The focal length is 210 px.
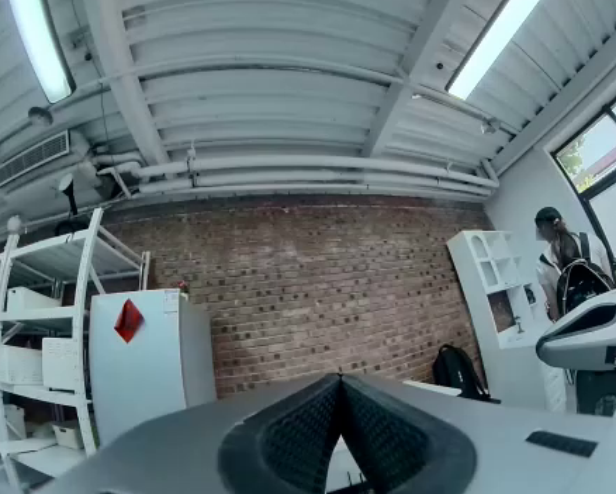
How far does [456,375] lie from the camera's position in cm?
115.9

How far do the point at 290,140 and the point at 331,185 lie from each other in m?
0.569

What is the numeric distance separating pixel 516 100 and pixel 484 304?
2269 mm

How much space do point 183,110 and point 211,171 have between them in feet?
1.778

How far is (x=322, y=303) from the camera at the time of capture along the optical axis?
1.607 meters

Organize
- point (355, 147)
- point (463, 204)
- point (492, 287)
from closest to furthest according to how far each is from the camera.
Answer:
point (492, 287) → point (355, 147) → point (463, 204)

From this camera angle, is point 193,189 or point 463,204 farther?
point 463,204

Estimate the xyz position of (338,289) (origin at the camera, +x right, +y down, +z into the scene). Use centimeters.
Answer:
(23.8, 33.9, 167.3)

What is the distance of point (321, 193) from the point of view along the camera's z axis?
2089 millimetres

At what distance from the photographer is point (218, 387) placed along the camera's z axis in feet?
4.106

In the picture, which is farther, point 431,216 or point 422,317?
point 431,216

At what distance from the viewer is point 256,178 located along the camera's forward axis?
1.721 metres

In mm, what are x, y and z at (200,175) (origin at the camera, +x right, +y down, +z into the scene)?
(-877, -583, 1657)

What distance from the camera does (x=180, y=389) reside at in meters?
0.753

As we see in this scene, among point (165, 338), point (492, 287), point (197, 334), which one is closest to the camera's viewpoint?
point (165, 338)

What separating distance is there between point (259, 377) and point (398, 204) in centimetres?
210.9

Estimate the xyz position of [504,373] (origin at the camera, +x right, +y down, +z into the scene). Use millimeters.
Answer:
(1683, 1101, 1187)

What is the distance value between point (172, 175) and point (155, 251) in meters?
0.622

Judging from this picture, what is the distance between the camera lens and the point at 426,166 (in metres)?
1.869

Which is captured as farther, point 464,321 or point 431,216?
point 431,216

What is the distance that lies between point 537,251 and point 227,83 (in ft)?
11.758

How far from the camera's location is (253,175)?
5.627ft

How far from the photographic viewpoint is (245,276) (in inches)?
63.99
